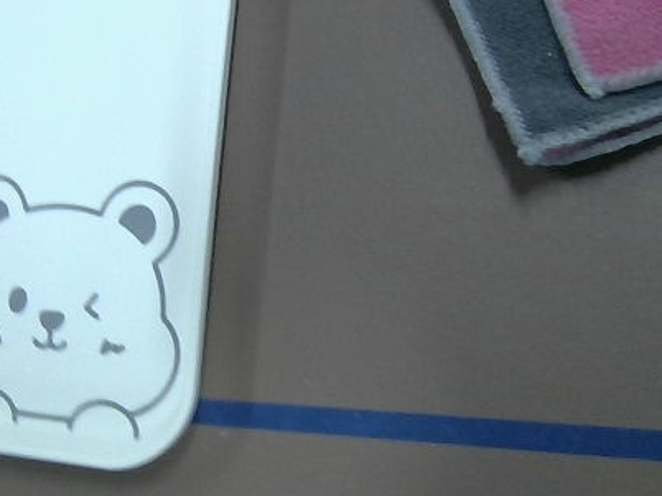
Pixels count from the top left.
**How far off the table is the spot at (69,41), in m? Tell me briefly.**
It's 0.000 metres up.

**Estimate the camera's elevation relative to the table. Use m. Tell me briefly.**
It's 0.274 metres up.

